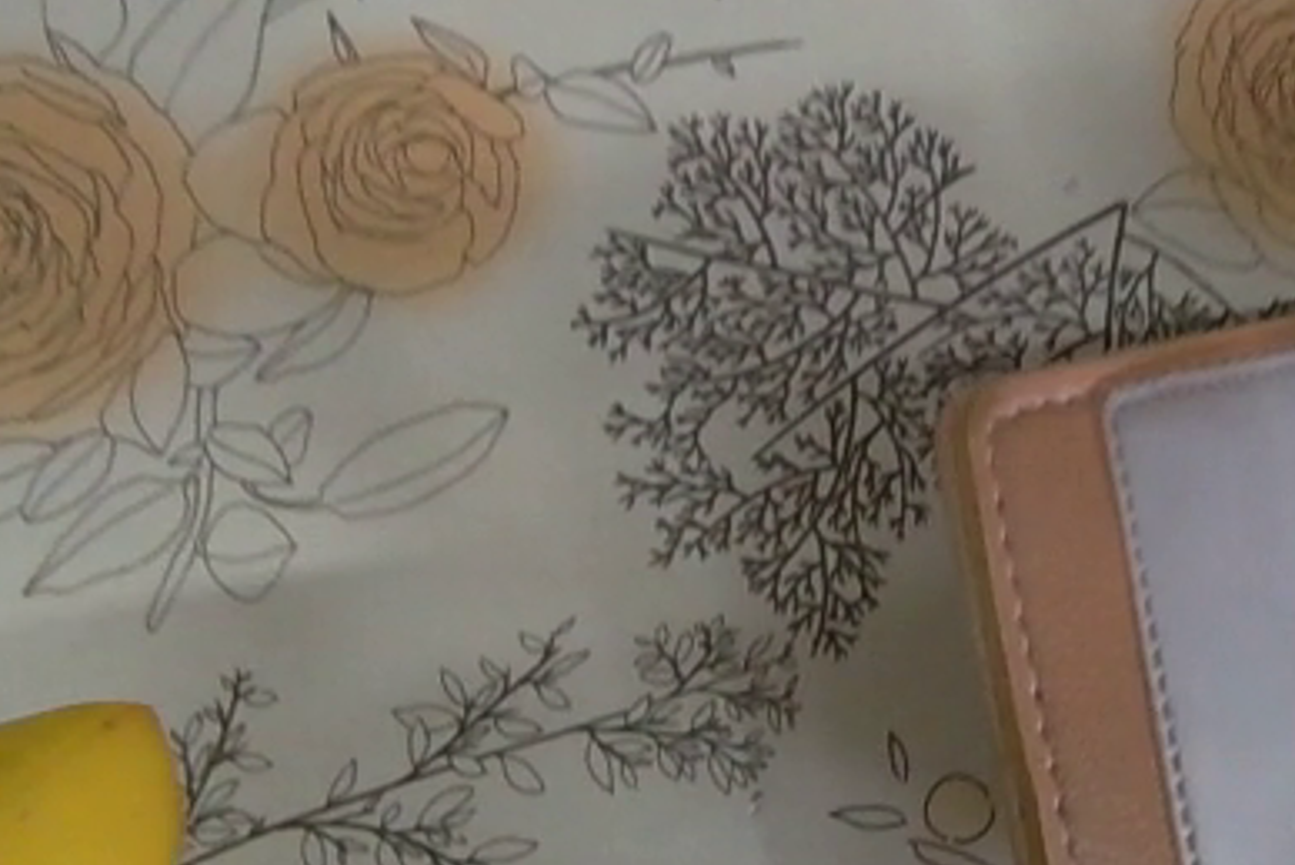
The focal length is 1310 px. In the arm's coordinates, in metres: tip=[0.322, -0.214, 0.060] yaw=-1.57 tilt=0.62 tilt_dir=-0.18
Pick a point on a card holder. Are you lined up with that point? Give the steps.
Card holder: pixel (1263, 552)
Spot straight below the gripper: (765, 672)
Gap right in the picture ≈ 0.046 m
Gap up in the picture ≈ 0.012 m
Picture right, in the arm's axes = (cos(yaw), sin(yaw)) = (cos(-1.57), sin(-1.57)) = (0.001, -1.000)
Picture up, in the arm's axes = (-sin(yaw), cos(yaw)) = (1.000, 0.001)
Move = gap right * picture right + gap up * picture up = 0.046 * (0.001, -1.000) + 0.012 * (1.000, 0.001) = (0.012, -0.046) m
Goal = tip + move = (0.322, -0.214) + (0.012, -0.046) = (0.334, -0.260) m
Length of the move = sqrt(0.012^2 + (-0.046)^2) = 0.048 m
Lined up (within 0.02 m)? 0.048 >= 0.02, so no
